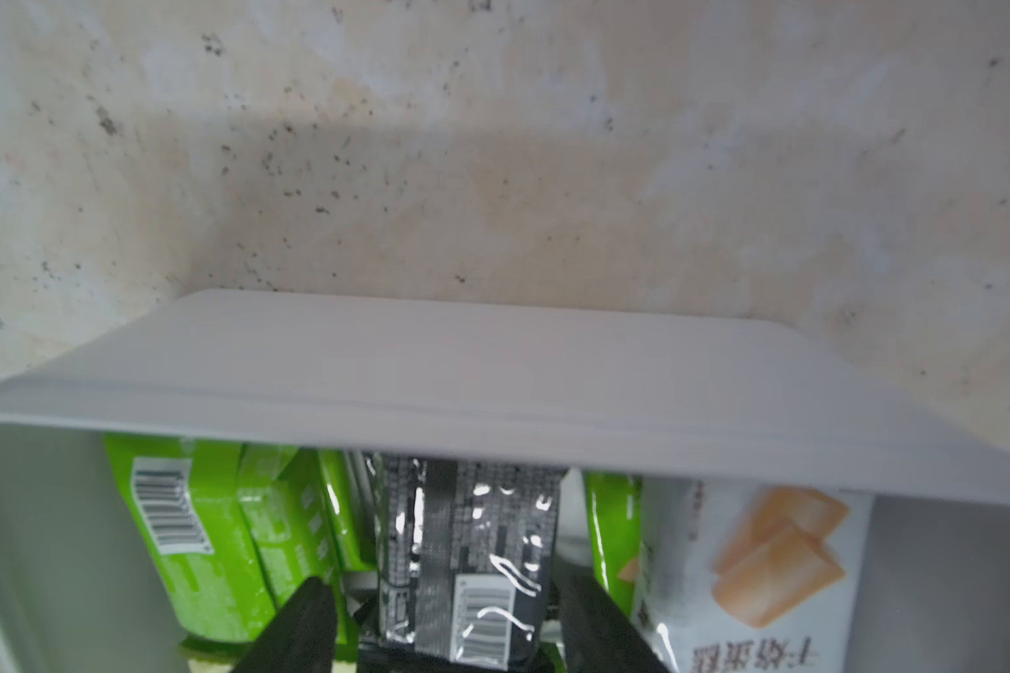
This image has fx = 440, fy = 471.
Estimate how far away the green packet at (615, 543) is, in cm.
10.1
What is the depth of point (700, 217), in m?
0.102
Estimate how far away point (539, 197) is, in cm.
10.3
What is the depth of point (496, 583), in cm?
10.6
